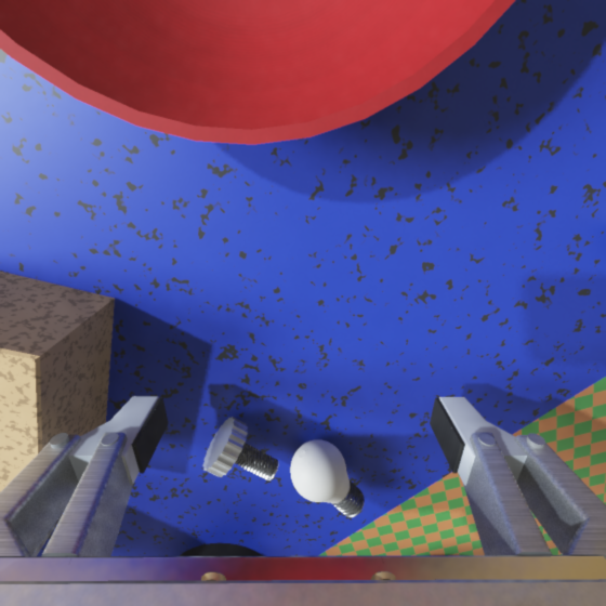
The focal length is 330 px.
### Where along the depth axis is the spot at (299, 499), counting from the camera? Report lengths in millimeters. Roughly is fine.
roughly 180 mm

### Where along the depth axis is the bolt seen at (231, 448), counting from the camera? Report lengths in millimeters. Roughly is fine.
roughly 136 mm

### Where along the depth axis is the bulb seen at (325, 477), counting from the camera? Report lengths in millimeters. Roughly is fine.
roughly 141 mm

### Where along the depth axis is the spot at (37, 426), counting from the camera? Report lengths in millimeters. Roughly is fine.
roughly 99 mm

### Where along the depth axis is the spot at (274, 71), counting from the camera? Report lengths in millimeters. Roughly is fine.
roughly 88 mm

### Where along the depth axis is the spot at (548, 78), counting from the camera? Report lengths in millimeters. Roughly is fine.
roughly 104 mm

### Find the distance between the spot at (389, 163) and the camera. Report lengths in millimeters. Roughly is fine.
roughly 113 mm

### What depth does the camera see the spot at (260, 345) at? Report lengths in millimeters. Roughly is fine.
roughly 140 mm

